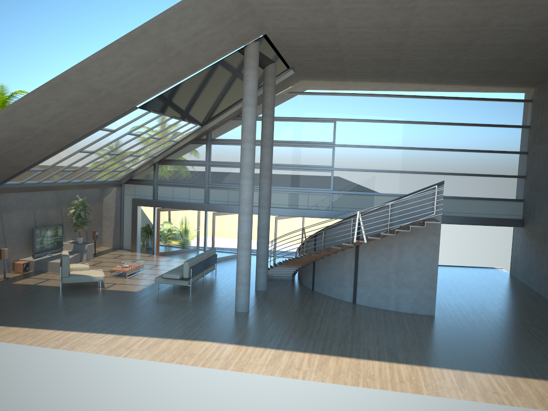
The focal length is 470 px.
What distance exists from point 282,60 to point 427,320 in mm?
8531

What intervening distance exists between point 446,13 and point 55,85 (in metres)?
8.06

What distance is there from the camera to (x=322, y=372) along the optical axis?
8893 millimetres

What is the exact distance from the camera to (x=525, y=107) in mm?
17691

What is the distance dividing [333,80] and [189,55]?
7796 millimetres

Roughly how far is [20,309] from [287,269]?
310 inches

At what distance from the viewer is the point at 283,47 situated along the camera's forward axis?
43.2ft

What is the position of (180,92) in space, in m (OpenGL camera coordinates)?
(-2.56, 3.08, -12.92)

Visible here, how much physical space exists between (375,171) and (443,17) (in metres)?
8.25

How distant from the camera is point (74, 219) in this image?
18.0 m

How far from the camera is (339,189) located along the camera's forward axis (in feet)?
59.4

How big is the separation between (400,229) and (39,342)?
28.0ft

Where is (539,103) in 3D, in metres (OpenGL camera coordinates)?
(9.40, 3.63, -16.79)

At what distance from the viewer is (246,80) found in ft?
39.3

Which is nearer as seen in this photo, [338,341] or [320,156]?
[338,341]

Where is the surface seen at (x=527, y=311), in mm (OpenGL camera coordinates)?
(7261, -3038, -13571)

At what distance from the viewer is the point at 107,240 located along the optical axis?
2105cm

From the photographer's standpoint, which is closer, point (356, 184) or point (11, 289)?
point (11, 289)

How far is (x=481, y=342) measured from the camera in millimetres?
10851

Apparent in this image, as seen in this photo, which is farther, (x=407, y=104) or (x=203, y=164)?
(x=203, y=164)

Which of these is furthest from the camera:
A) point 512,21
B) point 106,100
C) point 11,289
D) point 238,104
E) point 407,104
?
point 407,104

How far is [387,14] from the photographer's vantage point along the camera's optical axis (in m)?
10.1

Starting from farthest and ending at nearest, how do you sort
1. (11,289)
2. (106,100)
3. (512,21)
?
(11,289), (106,100), (512,21)
